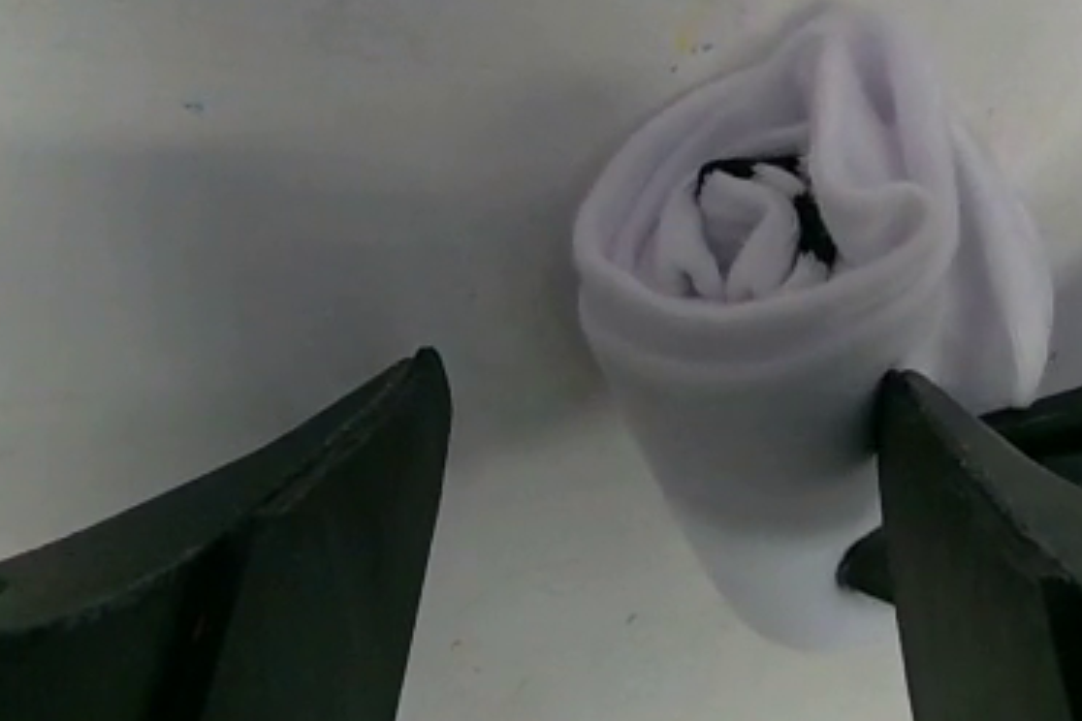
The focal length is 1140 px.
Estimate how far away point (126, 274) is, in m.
0.132
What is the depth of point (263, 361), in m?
0.145
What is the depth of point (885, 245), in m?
0.154
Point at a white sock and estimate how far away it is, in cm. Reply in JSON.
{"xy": [856, 245], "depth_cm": 15.5}
